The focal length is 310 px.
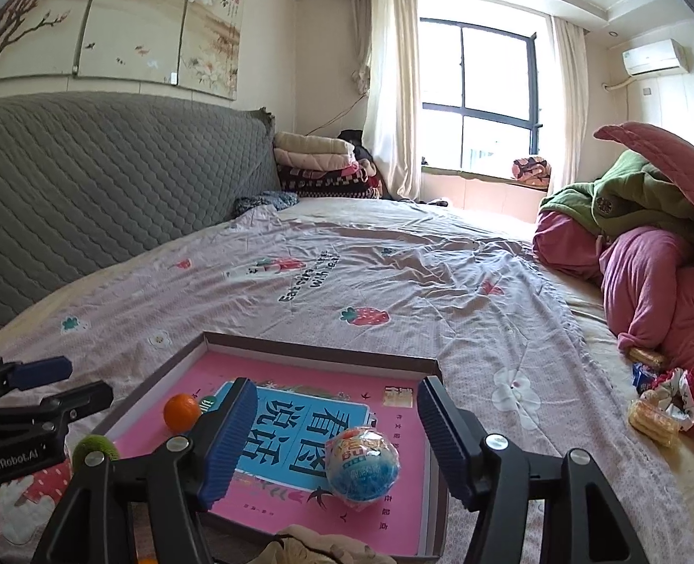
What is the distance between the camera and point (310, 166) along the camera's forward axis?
73.09 inches

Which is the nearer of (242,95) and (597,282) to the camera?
(597,282)

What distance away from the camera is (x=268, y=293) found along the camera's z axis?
21.57 inches

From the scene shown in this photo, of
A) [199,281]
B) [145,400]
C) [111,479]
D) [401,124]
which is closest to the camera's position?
[111,479]

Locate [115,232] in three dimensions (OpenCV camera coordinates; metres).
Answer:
(-0.689, -0.162, 0.716)

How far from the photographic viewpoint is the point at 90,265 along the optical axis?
0.626 metres

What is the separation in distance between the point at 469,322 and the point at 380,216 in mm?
920

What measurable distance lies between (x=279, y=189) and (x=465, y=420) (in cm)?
201.3

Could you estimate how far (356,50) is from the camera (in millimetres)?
2270

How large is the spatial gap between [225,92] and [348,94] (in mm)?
1322

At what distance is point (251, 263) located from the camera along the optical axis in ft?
2.207

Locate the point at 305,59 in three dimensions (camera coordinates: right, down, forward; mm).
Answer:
(-380, -2176, 2375)

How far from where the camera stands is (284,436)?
251mm

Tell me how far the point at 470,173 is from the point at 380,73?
124.1 cm

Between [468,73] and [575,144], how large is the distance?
1.492m

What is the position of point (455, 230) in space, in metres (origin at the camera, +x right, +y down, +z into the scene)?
(0.415, -0.203, 1.110)

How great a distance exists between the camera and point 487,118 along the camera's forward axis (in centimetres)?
287.7

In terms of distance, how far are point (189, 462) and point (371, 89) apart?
288.3 cm

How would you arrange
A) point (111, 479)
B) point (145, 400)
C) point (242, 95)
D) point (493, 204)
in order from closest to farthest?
point (111, 479) → point (145, 400) → point (242, 95) → point (493, 204)

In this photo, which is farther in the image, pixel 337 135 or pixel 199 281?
pixel 337 135

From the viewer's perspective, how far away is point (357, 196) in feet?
6.378

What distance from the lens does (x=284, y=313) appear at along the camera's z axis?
0.492m
